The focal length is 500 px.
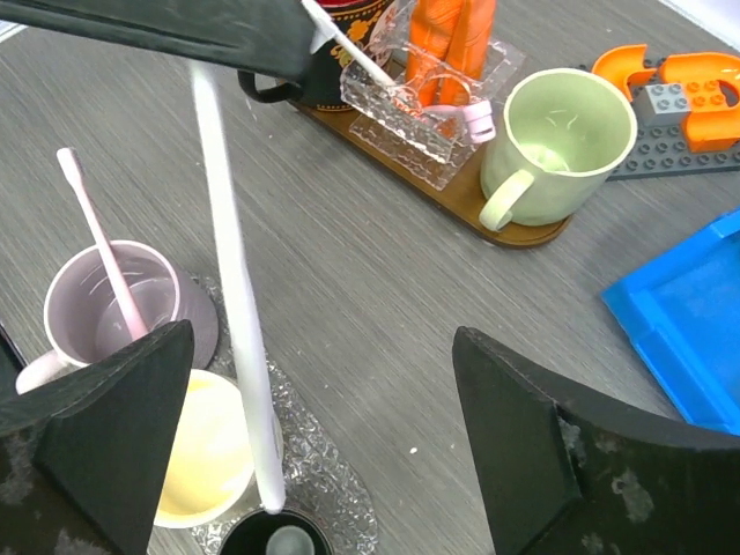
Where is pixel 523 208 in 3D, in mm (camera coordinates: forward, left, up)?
(384, -113, 51)

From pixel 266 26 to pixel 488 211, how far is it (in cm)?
25.2

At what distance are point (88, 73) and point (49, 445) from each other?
1.755ft

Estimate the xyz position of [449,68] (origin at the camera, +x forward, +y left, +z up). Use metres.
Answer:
(0.371, -0.057, 0.153)

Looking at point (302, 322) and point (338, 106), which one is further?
point (338, 106)

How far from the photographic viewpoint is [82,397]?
0.279ft

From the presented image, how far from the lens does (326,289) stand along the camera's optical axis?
417mm

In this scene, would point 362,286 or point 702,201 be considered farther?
point 702,201

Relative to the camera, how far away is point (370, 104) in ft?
1.227

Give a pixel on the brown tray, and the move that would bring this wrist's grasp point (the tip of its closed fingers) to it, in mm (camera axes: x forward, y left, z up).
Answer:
[450, 197], offset (274, -81, 84)

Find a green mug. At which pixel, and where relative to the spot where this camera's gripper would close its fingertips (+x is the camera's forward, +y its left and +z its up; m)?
[559, 139], offset (0.259, -0.164, 0.127)

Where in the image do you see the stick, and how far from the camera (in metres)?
(235, 266), 0.138 metres

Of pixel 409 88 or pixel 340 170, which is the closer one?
pixel 409 88

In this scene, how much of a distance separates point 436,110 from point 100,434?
32.5cm

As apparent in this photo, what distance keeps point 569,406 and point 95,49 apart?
0.585 metres

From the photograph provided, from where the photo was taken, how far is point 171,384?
12.9 centimetres

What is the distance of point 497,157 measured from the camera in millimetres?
365

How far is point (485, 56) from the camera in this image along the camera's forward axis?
370 mm

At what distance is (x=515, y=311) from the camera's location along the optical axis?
41.7 centimetres

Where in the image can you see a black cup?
(282, 538)

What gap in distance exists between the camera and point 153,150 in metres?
0.458

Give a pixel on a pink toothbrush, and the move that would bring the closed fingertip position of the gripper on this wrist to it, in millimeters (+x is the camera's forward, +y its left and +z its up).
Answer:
(105, 256), offset (173, 162, 32)
